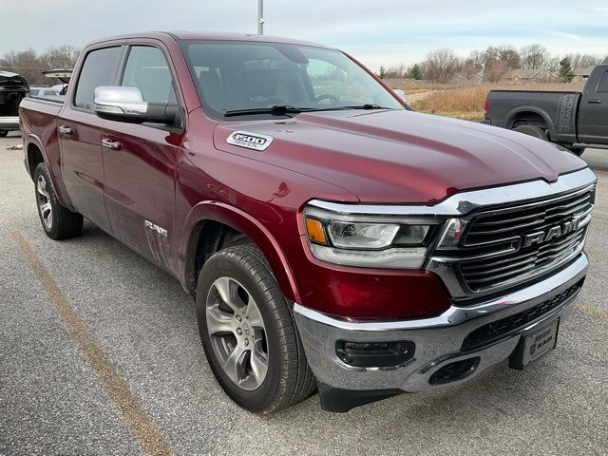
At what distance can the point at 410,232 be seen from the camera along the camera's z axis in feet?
6.66

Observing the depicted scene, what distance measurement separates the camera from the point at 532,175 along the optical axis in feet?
7.63

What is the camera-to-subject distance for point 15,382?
116 inches

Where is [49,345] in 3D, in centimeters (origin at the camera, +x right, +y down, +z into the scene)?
(-160, 74, 337)

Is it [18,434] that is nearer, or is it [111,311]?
[18,434]

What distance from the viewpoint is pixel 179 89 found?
10.2 feet

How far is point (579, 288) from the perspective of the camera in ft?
9.25

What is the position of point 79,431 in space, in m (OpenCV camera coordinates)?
(-1.06, 0.96, 2.53)

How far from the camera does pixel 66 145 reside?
4.62 meters

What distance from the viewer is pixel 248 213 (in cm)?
241

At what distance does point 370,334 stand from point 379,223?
42cm

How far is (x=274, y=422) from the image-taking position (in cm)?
263

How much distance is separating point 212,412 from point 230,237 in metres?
0.90

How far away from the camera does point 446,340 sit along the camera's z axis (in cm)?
208

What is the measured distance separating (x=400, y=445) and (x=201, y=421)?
961 mm

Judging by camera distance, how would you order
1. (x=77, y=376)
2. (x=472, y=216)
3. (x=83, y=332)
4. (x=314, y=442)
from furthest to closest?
(x=83, y=332)
(x=77, y=376)
(x=314, y=442)
(x=472, y=216)

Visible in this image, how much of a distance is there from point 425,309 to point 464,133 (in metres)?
1.06

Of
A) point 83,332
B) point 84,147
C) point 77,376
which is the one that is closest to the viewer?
point 77,376

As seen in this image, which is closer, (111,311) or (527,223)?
(527,223)

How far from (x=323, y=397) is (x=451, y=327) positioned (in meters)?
0.62

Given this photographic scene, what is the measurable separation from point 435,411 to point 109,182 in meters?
2.64

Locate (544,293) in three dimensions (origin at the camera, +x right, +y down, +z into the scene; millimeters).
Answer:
(1065, 288, 2365)

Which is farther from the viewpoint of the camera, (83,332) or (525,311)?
(83,332)
